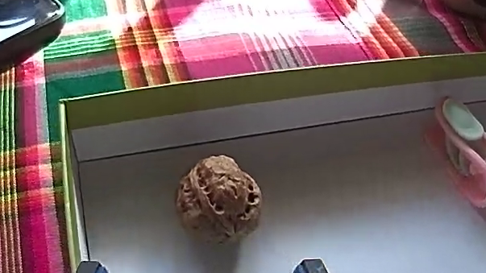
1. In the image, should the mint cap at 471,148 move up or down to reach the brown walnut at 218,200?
down
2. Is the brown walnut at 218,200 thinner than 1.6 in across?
yes
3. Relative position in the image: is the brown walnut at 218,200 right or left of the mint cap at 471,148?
left
